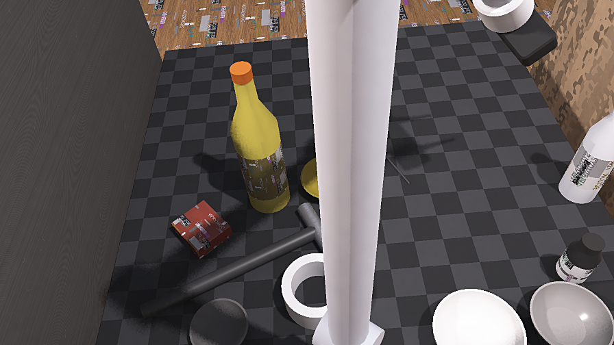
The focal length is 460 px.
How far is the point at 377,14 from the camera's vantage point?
195mm

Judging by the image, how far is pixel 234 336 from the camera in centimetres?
70.8

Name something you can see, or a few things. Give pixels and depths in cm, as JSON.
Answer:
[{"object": "bowl", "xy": [219, 324], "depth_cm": 72.2}, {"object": "box", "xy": [202, 228], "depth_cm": 80.9}, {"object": "hammer", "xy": [239, 265], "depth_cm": 76.1}]

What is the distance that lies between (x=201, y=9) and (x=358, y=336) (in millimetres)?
2334

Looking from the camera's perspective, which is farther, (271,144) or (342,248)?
(271,144)

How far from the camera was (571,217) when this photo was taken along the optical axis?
79.9 cm

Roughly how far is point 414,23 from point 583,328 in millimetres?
1835

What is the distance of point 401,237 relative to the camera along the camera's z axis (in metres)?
0.800

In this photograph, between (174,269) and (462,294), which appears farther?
(174,269)

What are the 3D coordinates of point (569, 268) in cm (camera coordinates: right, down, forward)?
(39.0, 14.3, 69.1)

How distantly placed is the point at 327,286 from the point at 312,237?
1.267 feet

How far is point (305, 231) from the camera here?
79.3 cm

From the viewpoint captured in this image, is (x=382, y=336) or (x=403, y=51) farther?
(x=403, y=51)

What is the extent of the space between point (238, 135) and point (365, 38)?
20.68 inches

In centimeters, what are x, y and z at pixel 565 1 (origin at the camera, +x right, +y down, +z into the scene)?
(62.5, -41.4, 112.2)

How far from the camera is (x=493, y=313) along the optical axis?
0.684 meters

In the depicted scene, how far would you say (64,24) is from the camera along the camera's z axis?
29.67 inches

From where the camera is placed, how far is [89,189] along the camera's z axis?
0.789 meters
